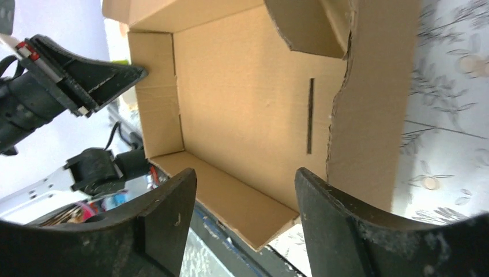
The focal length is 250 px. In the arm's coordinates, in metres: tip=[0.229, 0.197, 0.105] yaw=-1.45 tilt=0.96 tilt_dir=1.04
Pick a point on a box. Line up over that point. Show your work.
Box: pixel (248, 118)
Going straight down, the gripper lands at: (322, 140)
Gap right in the picture: about -0.092 m
Gap up in the picture: about -0.001 m
Picture right, in the arm's axes = (cos(yaw), sin(yaw)) = (cos(-1.45), sin(-1.45)) = (0.121, -0.993)
Picture up, in the arm's axes = (-sin(yaw), cos(yaw)) = (0.993, 0.121)
Move = gap right * picture right + gap up * picture up = -0.092 * (0.121, -0.993) + (-0.001) * (0.993, 0.121) = (-0.012, 0.091) m
Goal = tip + move = (0.229, 0.197) + (-0.012, 0.091) = (0.217, 0.288) m
Distance to move = sqrt((-0.012)^2 + 0.091^2) = 0.092 m
Lined up already (within 0.02 m)? 0.092 >= 0.02, so no
